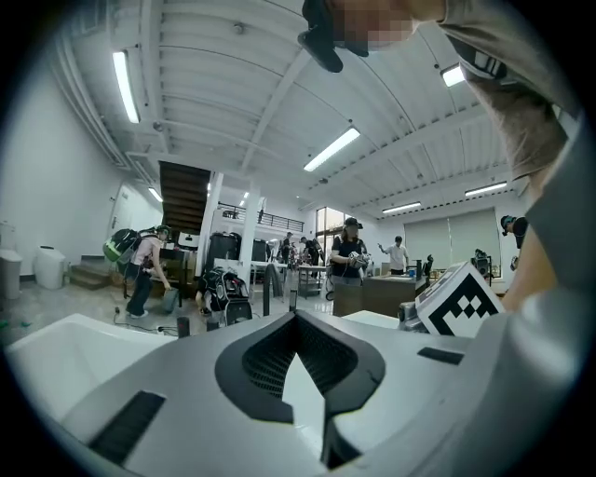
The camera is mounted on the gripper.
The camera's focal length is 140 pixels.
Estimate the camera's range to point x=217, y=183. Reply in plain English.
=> Seen from the camera, point x=217, y=183 lies at a depth of 300.9 centimeters.
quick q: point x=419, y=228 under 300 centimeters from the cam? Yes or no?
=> no
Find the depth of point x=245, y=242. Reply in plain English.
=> Point x=245, y=242 sits 279.9 centimeters from the camera.
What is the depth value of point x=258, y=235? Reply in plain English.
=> The distance between the lens and point x=258, y=235 is 468.0 centimeters.
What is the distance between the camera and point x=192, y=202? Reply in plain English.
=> Relative to the camera, point x=192, y=202 sits at a depth of 328.1 centimeters.
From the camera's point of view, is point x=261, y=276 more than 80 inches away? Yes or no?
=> yes
